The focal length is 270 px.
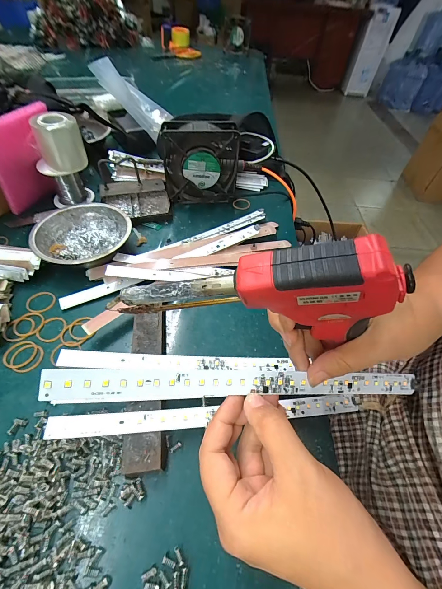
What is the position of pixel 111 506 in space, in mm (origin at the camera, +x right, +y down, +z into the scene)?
(-89, 172, 218)

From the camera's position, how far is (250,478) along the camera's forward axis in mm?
190

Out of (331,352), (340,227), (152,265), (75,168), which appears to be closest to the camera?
(331,352)

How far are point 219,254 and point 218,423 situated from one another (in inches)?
9.72

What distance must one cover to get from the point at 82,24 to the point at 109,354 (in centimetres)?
164.6

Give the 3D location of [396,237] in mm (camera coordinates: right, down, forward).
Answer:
(1153, -373, 1769)

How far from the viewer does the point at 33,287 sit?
0.35m

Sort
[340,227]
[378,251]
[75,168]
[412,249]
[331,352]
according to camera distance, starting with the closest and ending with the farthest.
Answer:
[378,251], [331,352], [75,168], [340,227], [412,249]

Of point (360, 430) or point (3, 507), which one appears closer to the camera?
point (3, 507)

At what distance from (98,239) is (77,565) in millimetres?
337

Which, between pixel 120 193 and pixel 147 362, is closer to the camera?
pixel 147 362

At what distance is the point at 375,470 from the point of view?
0.835 feet

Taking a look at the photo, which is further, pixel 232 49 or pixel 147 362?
pixel 232 49

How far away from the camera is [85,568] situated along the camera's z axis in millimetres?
193

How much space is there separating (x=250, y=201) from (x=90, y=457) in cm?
43.8

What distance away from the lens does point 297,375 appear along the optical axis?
0.677ft

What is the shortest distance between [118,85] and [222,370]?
58.7 centimetres

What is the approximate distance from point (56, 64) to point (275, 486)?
5.228 feet

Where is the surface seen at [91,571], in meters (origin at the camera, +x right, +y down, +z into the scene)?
(-0.093, 0.198, 0.193)

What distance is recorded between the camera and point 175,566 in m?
0.20

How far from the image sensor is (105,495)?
0.723 ft

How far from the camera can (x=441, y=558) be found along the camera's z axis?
8.34 inches

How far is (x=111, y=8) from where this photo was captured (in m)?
1.19
